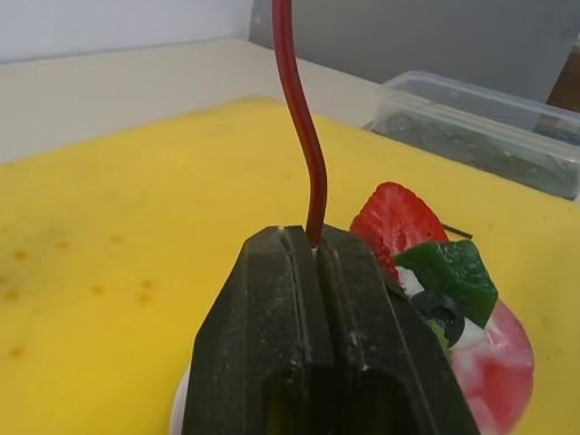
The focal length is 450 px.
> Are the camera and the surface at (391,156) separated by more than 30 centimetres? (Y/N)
Y
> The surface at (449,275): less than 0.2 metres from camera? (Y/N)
Y
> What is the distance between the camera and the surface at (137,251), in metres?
About 0.240 metres from the camera.
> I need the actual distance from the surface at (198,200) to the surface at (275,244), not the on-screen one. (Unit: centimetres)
Looks like 22.5 centimetres.
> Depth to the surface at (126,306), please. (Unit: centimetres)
The camera is 20.6 centimetres from the surface at (126,306).
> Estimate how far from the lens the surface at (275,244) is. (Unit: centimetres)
The surface at (275,244) sits about 7.8 centimetres away.
